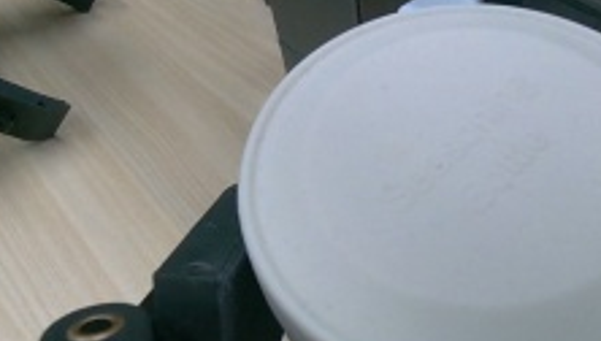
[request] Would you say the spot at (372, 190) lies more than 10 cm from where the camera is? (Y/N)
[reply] N
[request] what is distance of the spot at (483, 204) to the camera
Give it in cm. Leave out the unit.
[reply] 5.7
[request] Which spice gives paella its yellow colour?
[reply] Saffron
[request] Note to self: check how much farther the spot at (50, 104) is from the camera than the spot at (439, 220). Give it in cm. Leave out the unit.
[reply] 19.4
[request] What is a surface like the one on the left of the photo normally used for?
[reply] It is normally used for putting things on or working at.
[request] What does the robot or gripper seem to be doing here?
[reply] It seems to be holding or reaching for a round white object above a table.
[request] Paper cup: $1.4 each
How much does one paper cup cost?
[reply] $1.4
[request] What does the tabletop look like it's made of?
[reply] Light wood or wood-effect laminate
